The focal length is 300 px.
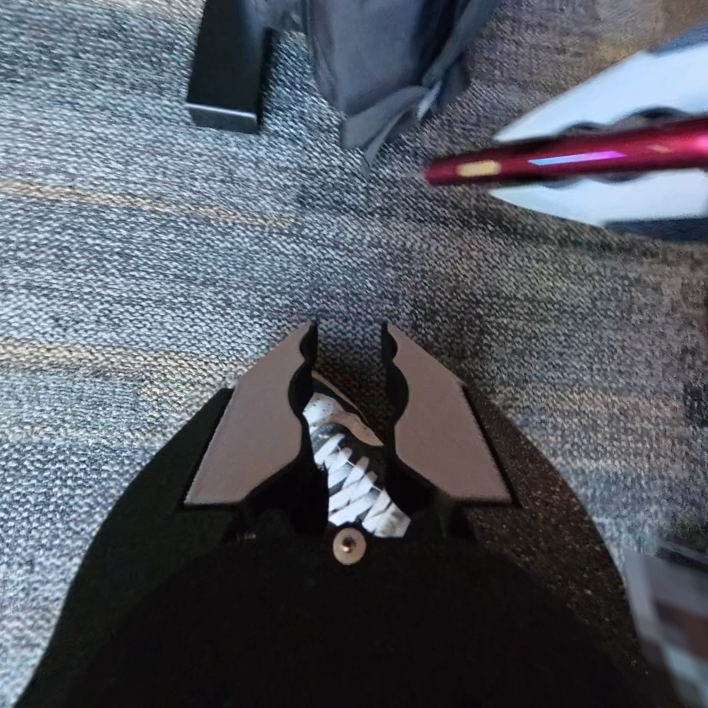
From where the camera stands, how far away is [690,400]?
0.38m

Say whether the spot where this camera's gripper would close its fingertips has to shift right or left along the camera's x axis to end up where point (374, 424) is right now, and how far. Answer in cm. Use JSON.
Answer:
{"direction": "right", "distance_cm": 2.3}

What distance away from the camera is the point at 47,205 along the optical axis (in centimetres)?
32.0

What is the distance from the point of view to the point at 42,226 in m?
0.32

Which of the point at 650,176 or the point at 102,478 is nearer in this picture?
the point at 650,176

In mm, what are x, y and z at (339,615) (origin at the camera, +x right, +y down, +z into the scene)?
(-2, 38, 44)

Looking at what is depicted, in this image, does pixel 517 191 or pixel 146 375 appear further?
pixel 146 375

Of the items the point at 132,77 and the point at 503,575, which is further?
the point at 132,77

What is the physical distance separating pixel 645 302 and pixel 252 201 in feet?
1.67

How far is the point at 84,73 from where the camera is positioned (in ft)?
1.12

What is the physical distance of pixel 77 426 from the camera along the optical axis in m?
0.30

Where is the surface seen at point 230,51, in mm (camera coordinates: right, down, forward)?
(-139, -341, 335)

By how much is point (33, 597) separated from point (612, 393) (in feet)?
2.12

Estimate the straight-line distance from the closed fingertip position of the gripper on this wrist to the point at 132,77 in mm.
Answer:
449

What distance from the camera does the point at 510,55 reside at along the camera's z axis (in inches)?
16.19

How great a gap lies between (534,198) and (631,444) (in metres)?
0.36

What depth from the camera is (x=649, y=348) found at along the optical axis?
37.8 cm

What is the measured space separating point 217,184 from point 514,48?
1.477ft

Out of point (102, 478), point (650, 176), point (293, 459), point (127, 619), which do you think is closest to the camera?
point (127, 619)

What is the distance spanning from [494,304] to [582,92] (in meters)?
0.23

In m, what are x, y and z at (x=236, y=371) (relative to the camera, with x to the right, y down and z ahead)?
(-0.126, 0.019, 0.320)

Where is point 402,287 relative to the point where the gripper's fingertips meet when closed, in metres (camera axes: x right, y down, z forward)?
(0.058, -0.065, 0.200)

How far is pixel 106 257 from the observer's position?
320mm

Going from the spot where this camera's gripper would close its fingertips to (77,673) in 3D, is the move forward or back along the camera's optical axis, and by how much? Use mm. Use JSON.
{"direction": "back", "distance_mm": 112}

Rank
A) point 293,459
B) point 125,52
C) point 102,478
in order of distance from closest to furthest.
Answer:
point 293,459
point 102,478
point 125,52

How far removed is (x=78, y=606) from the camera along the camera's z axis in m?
0.05

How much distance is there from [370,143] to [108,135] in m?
0.30
